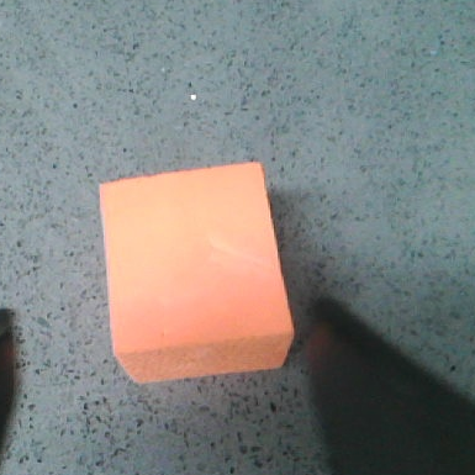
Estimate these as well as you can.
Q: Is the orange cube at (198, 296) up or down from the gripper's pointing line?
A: down
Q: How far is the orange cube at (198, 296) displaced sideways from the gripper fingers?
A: 0.009 meters to the right
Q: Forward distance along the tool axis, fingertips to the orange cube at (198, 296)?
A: 0.076 meters
